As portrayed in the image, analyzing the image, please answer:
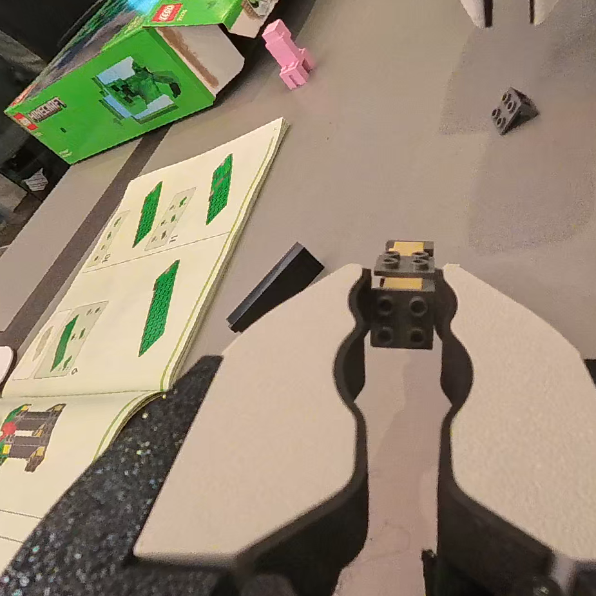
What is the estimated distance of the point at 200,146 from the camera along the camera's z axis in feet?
1.463

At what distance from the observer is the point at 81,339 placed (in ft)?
1.184

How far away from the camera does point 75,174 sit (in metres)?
0.627

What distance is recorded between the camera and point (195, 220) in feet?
1.194

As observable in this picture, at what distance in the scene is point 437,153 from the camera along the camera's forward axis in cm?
24.5

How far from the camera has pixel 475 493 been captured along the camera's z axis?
0.218 feet

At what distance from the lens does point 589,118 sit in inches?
7.59

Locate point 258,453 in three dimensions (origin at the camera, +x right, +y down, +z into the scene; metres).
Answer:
(-0.004, 0.023, 0.078)

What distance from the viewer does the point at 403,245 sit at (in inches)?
6.20

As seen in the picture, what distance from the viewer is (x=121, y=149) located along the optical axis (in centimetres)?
57.5
